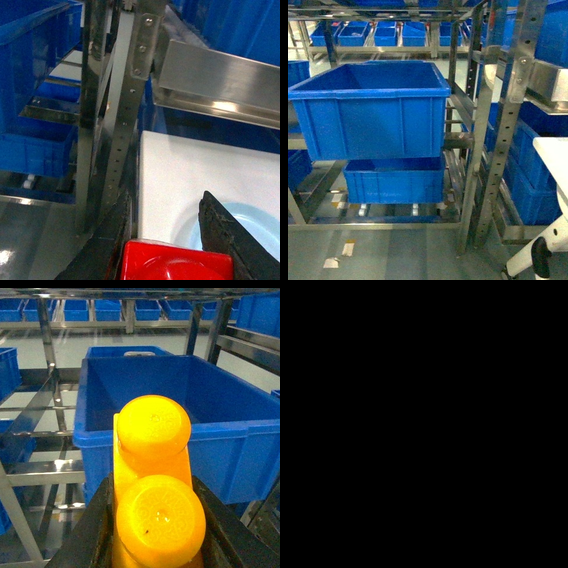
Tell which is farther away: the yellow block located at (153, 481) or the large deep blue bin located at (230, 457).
The large deep blue bin
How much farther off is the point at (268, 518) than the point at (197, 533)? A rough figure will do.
Approximately 755 millimetres
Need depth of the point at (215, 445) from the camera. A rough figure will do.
Approximately 355 millimetres
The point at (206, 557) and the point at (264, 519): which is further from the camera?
The point at (264, 519)
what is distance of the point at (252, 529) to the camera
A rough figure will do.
Approximately 877 millimetres
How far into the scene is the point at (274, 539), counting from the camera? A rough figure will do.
Approximately 803 millimetres
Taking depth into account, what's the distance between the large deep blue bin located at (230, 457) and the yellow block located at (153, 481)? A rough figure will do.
Approximately 334 millimetres
